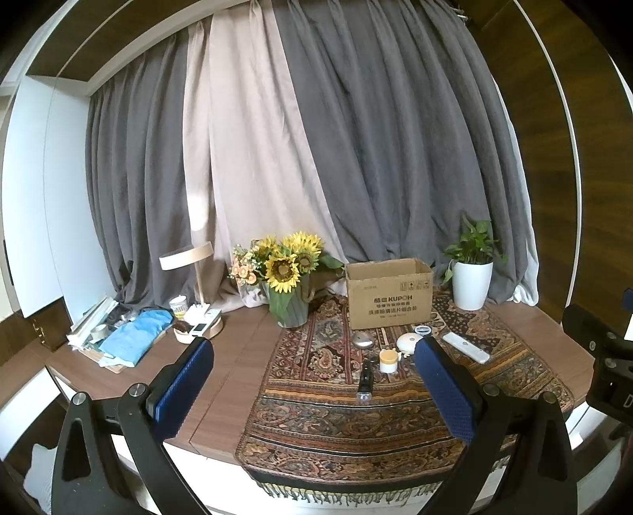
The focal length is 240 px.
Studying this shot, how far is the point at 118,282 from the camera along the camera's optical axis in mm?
933

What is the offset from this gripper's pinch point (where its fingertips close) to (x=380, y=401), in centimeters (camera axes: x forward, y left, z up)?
(26.4, -12.5, -21.4)

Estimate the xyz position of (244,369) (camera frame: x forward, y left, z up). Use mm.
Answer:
(538, 168, -245)

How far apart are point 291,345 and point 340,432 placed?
308mm

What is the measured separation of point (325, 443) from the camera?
0.323 m

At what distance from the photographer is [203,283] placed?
85.2 centimetres

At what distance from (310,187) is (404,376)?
0.610m

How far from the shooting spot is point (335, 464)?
280 millimetres

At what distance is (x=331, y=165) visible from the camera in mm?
711

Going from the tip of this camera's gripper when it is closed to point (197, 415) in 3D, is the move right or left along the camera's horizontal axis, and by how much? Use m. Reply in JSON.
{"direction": "left", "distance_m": 0.239}

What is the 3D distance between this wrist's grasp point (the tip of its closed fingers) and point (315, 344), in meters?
0.507

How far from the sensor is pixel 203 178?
74.3 centimetres

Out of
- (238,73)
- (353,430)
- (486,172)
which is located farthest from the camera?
(238,73)

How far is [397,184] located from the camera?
71.4 cm

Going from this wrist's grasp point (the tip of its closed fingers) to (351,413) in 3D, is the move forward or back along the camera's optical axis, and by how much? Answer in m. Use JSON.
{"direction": "forward", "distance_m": 0.250}

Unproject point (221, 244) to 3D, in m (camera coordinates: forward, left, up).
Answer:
(0.856, 0.341, 0.089)

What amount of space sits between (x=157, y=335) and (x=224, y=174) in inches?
23.75

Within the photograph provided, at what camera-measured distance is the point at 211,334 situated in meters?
0.689

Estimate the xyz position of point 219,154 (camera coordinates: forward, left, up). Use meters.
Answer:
(0.701, 0.313, 0.379)

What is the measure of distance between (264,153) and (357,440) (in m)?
0.790

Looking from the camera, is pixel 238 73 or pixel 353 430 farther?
pixel 238 73

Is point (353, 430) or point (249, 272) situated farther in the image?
point (249, 272)

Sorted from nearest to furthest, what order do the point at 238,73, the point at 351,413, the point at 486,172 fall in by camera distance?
the point at 351,413
the point at 486,172
the point at 238,73

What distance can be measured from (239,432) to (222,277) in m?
0.660

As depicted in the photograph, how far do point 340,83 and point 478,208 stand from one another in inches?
22.83

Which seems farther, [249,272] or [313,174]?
[313,174]

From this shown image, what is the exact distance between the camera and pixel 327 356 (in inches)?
22.04
